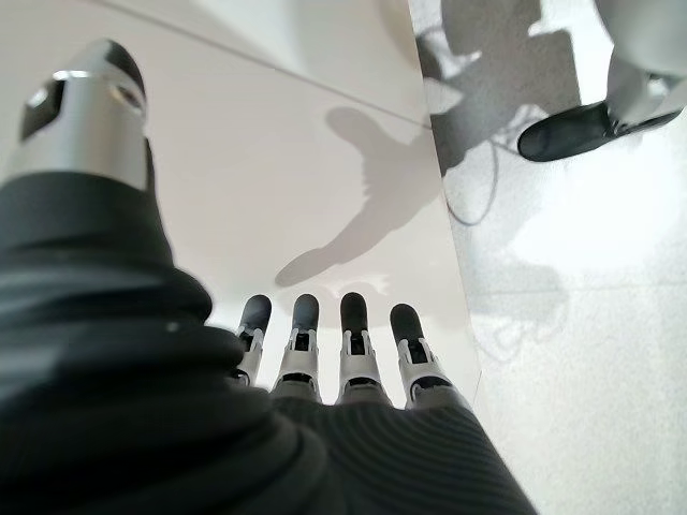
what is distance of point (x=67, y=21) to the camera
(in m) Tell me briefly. Close to 0.121 m.
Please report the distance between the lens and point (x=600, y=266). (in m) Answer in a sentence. Its depth is about 0.513 m.
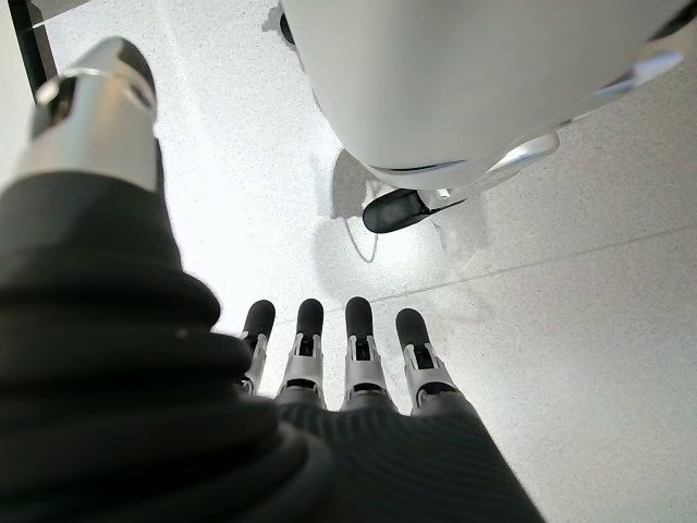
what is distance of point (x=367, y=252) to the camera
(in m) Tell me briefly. Close to 0.619 m.
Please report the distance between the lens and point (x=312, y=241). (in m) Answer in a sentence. Its depth is about 0.630 m.
